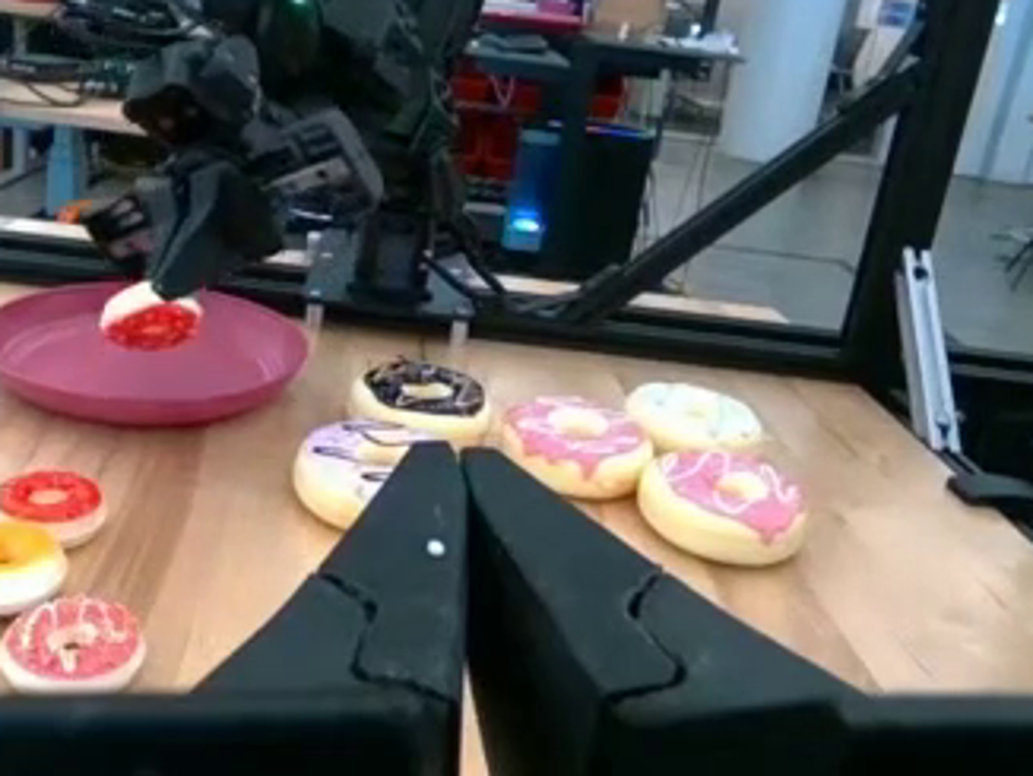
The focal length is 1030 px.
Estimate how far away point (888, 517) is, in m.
0.56
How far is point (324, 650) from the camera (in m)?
0.06
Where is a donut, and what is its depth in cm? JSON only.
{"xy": [720, 502], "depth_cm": 49.4}
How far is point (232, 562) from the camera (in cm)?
44.6
